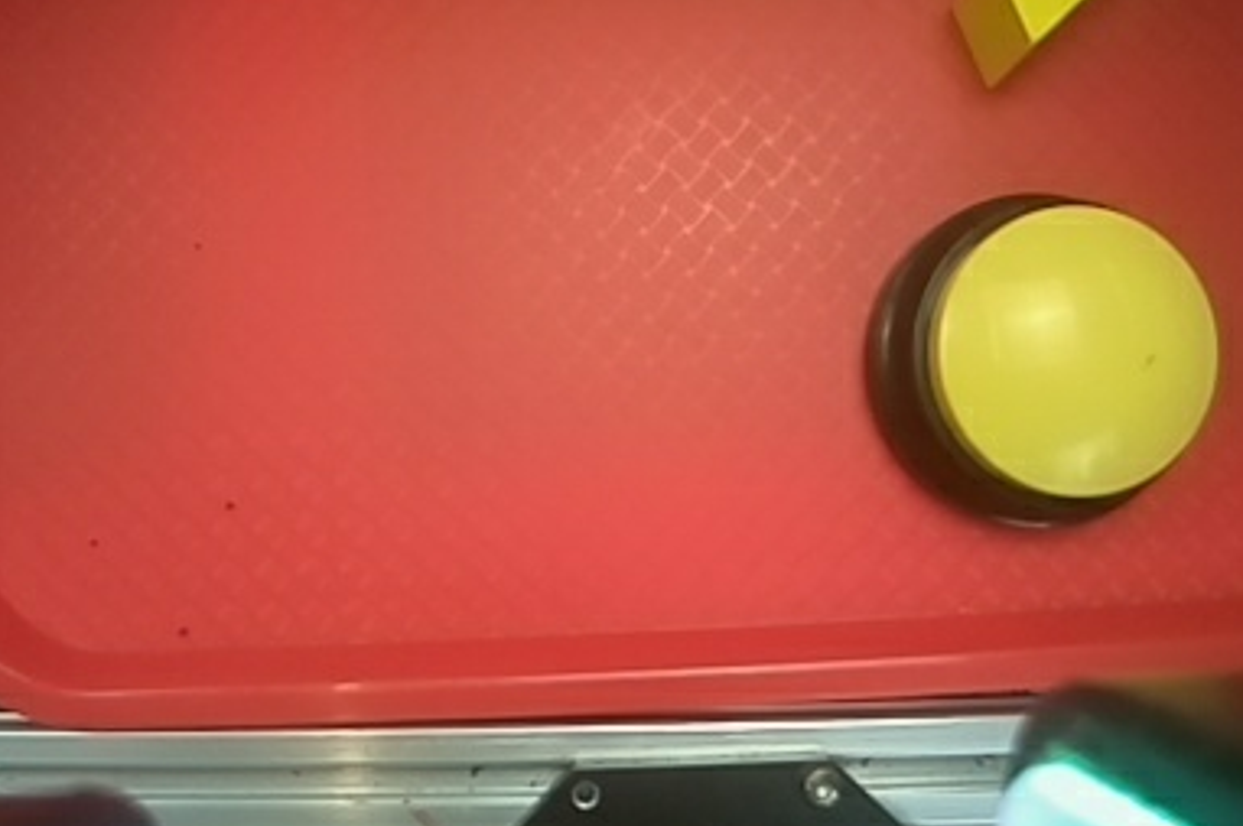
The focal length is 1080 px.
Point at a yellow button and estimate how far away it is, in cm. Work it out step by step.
Position in the image: (1075, 330)
Opposite edges: (1073, 206), (1073, 495)
Size in the image = 495 - 206 = 289 px
Physical size ≈ 7.1 cm
Depth = focal length · physical size / size in the image = 1080 · 7.1 / 289 = 26.5 cm
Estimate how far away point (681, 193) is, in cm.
29.3
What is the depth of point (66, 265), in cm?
28.8
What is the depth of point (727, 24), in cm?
29.6
